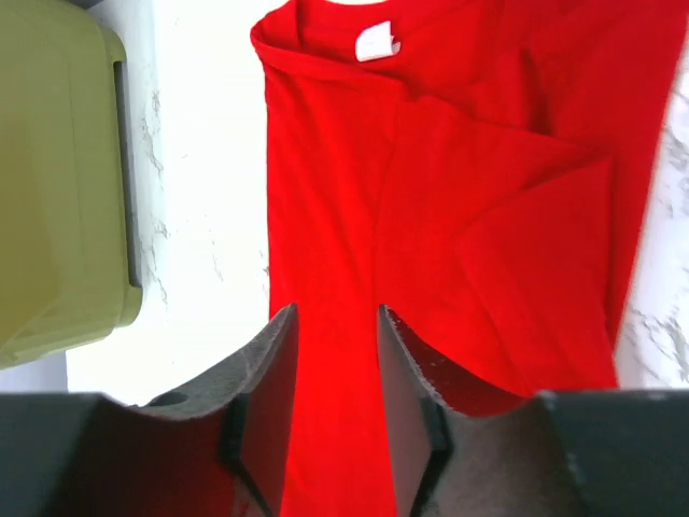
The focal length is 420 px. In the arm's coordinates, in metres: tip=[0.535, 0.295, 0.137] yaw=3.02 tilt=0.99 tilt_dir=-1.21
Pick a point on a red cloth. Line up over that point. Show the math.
Red cloth: at (458, 180)
Spot straight below the gripper: (445, 292)
Gap right in the picture ≈ 0.007 m
Gap up in the picture ≈ 0.060 m
Picture right, in the arm's axes = (cos(yaw), sin(yaw)) = (cos(3.02), sin(3.02)) = (-0.993, 0.121)
Picture up, in the arm's axes = (-sin(yaw), cos(yaw)) = (-0.121, -0.993)
Move = gap right · picture right + gap up · picture up = 0.007 · (-0.993, 0.121) + 0.060 · (-0.121, -0.993) = (-0.014, -0.059) m
New position = tip + move = (0.535, 0.295) + (-0.014, -0.059) = (0.521, 0.236) m
Distance to move = √((-0.014)² + (-0.059)²) = 0.061 m
Already lined up (within 0.02 m)? 0.061 ≥ 0.02, so no
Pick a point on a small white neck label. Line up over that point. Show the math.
Small white neck label: at (377, 43)
Spot straight below the gripper: (445, 292)
Gap right in the picture ≈ -0.042 m
Gap up in the picture ≈ 0.147 m
Picture right, in the arm's axes = (cos(yaw), sin(yaw)) = (cos(3.02), sin(3.02)) = (-0.993, 0.121)
Picture up, in the arm's axes = (-sin(yaw), cos(yaw)) = (-0.121, -0.993)
Move = gap right · picture right + gap up · picture up = -0.042 · (-0.993, 0.121) + 0.147 · (-0.121, -0.993) = (0.024, -0.151) m
New position = tip + move = (0.535, 0.295) + (0.024, -0.151) = (0.559, 0.144) m
Distance to move = √(0.024² + (-0.151)²) = 0.153 m
Already lined up (within 0.02 m)? 0.153 ≥ 0.02, so no
